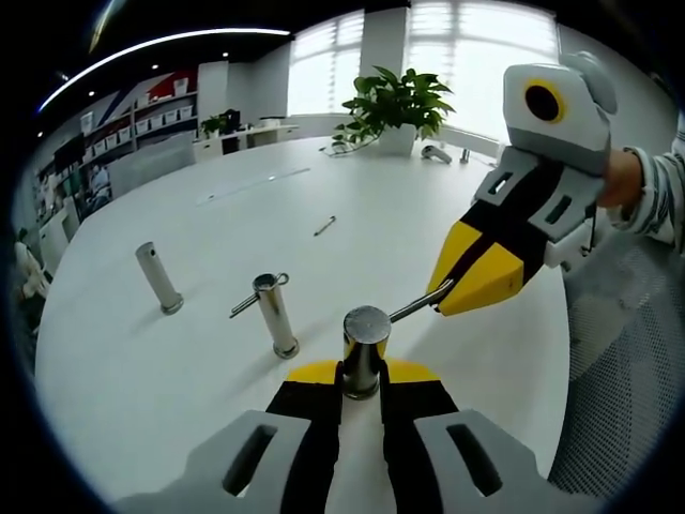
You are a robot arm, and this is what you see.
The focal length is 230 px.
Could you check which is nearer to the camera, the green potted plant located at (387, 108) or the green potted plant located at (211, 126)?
the green potted plant located at (387, 108)
